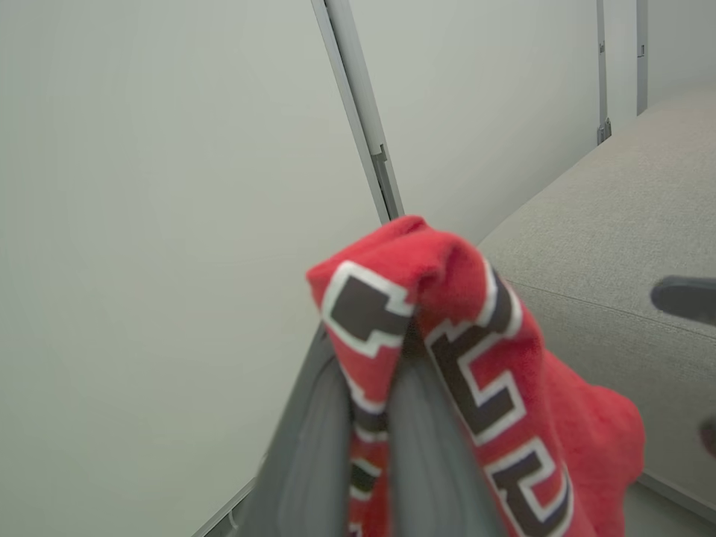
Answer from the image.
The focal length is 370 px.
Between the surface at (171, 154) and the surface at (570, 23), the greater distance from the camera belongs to the surface at (570, 23).
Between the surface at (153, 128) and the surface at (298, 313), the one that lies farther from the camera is the surface at (298, 313).
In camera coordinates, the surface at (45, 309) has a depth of 449 mm.
